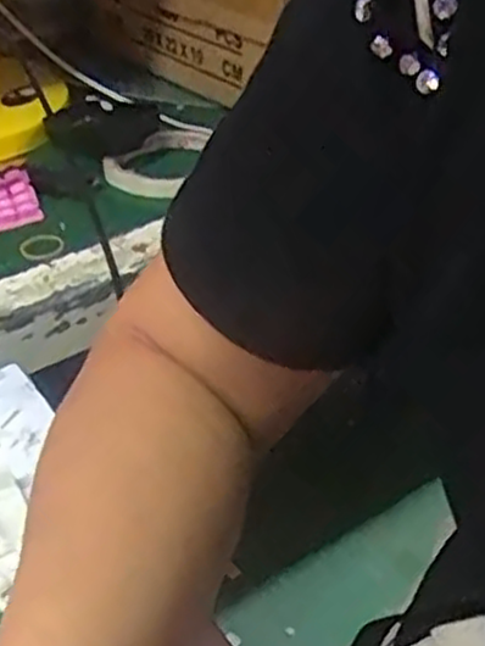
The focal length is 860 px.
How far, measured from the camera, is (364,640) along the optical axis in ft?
1.49

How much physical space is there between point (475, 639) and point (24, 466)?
0.766 feet

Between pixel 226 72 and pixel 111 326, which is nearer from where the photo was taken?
pixel 111 326

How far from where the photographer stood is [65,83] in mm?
788

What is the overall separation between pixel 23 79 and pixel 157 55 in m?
0.14

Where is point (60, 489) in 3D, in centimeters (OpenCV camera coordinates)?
(-6.4, 5.8, 29.5)

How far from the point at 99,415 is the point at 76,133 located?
452 millimetres

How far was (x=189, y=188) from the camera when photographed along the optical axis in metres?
0.35

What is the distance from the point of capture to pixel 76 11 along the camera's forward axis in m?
0.86

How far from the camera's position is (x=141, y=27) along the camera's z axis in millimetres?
829

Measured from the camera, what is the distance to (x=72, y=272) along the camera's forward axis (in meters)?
0.55

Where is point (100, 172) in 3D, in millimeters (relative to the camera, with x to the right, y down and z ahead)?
(-111, -116, 671)

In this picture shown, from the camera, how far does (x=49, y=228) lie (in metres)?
0.61

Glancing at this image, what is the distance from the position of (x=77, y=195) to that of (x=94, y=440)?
1.224 ft

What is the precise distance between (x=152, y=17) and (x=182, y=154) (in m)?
0.18

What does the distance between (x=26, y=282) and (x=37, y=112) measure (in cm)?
24.7

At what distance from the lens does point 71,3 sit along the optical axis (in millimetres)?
860

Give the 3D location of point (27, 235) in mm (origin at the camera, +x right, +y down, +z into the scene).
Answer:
(-153, -61, 609)

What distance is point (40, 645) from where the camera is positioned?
0.22 m
